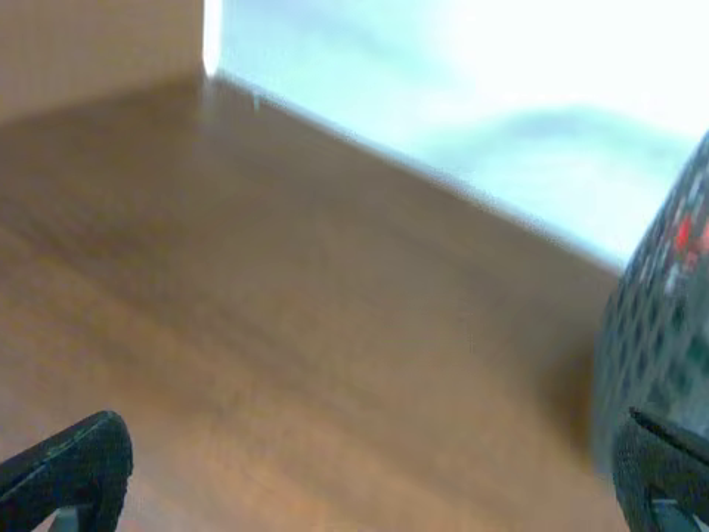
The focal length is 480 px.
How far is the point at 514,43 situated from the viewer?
54.1 centimetres

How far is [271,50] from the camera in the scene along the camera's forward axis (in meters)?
0.692

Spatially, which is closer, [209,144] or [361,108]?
[209,144]

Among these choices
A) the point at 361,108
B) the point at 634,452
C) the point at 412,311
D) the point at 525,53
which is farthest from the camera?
the point at 361,108

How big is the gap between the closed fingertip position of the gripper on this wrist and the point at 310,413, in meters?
0.257

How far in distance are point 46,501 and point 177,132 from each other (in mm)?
576

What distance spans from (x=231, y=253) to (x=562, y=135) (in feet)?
1.336

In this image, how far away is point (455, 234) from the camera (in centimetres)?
56.6

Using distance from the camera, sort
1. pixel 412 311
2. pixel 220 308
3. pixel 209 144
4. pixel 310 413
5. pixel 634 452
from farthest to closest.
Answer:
pixel 209 144 > pixel 412 311 > pixel 220 308 > pixel 310 413 > pixel 634 452

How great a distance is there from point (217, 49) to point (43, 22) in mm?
261

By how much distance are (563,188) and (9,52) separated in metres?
0.624

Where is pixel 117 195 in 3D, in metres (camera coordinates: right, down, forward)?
(-0.227, -0.067, 0.472)

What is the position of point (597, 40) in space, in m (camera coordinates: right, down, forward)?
(0.263, -0.244, 0.501)

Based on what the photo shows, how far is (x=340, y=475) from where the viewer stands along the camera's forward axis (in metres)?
0.311

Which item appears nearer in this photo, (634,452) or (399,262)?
(634,452)

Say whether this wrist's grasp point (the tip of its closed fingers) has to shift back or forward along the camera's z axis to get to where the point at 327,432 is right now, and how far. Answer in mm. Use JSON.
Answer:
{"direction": "forward", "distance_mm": 237}

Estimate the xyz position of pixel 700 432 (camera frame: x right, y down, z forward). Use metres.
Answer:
(0.201, 0.096, 0.263)

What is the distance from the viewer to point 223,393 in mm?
336

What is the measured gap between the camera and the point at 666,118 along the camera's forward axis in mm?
503

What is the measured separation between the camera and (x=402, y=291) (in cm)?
46.3

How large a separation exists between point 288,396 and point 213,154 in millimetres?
338

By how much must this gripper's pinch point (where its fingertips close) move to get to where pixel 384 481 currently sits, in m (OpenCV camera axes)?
(0.015, 0.108, 0.219)

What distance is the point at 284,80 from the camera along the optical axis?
0.704 meters

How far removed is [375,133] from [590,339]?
15.40 inches

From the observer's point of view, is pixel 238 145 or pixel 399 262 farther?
pixel 238 145

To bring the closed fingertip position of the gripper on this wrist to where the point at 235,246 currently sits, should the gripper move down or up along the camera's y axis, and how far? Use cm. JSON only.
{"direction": "up", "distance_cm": 5.3}

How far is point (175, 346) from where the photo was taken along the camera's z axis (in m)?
0.357
